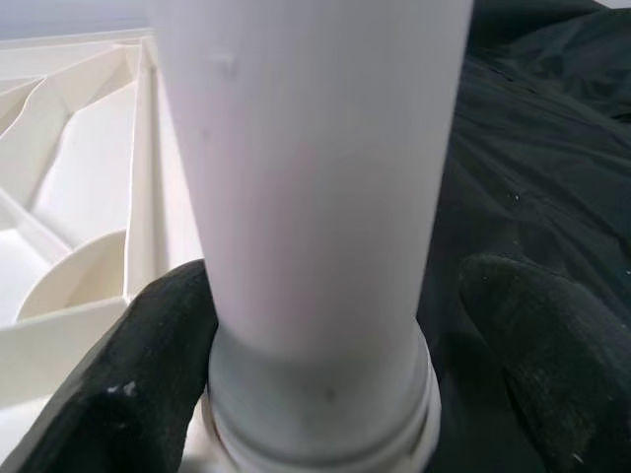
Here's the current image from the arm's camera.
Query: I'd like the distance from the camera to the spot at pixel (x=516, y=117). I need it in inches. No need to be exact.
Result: 10 in.
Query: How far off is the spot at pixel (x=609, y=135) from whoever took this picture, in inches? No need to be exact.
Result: I'd say 9 in.
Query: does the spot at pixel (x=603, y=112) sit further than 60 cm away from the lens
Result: No.
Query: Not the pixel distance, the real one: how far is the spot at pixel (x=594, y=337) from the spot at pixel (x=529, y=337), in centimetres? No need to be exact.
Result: About 1 cm, straight-line.
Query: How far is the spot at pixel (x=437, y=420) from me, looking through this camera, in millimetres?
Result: I'd estimate 81 mm.
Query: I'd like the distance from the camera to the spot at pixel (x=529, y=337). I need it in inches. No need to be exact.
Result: Its depth is about 3 in.
